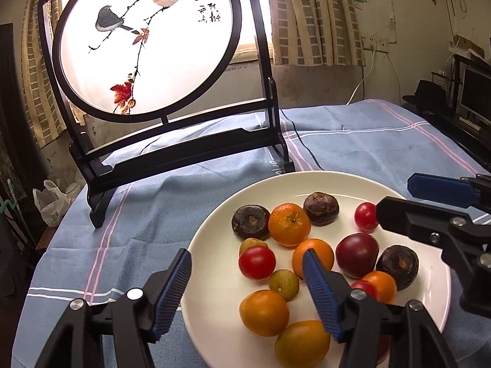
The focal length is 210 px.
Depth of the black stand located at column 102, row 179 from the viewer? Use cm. 33.1 cm
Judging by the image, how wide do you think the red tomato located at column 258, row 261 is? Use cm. 3.2 cm
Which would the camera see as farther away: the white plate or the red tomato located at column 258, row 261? The red tomato
